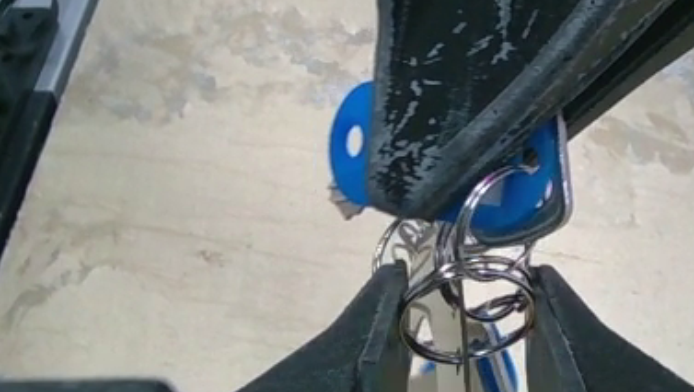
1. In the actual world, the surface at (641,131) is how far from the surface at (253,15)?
25.0 cm
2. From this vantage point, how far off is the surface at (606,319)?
34.4 cm
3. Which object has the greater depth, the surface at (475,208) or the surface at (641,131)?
the surface at (641,131)
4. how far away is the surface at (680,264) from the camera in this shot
36.0 cm
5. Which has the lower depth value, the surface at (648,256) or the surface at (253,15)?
the surface at (648,256)
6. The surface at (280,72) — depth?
47.1 cm
